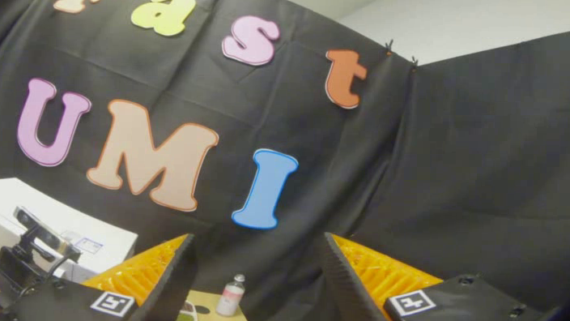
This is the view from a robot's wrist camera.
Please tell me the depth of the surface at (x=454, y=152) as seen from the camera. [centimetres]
75.8
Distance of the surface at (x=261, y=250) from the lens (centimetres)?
90.5
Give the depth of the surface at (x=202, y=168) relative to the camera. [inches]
32.3
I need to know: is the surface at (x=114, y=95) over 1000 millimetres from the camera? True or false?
false
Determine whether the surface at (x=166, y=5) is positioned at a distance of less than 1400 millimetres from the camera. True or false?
true
